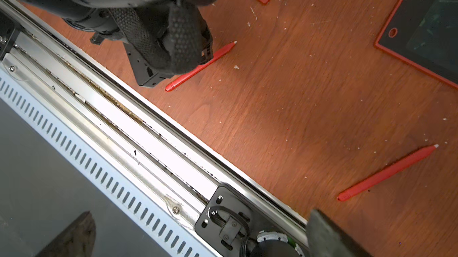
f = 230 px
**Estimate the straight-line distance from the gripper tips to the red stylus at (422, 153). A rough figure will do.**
28 centimetres

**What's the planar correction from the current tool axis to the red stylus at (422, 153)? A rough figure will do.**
24 centimetres to the right and 7 centimetres down

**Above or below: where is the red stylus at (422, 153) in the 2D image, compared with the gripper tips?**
above

